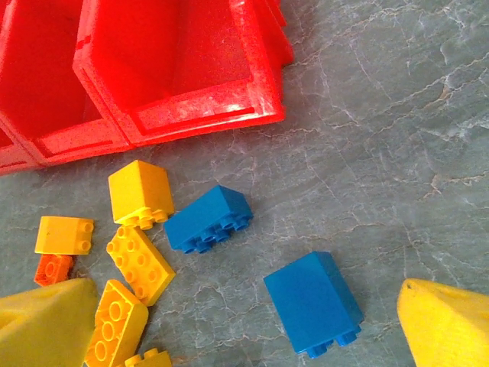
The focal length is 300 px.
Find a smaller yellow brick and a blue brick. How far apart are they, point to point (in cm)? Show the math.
Smaller yellow brick: at (62, 235), depth ≈ 25.5 cm
Blue brick: at (319, 313), depth ≈ 14.0 cm
Difference across the image ≈ 19.4 cm
Depth difference = 25.5 - 14.0 = 11.5 cm
Straight-line distance = √(difference across the image² + depth difference²) = √(19.4² + 11.5²) = 22.6 cm
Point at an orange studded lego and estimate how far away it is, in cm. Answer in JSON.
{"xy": [143, 267], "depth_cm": 22.4}
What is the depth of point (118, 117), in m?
0.210
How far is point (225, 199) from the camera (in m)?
0.178
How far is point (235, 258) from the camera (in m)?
0.201
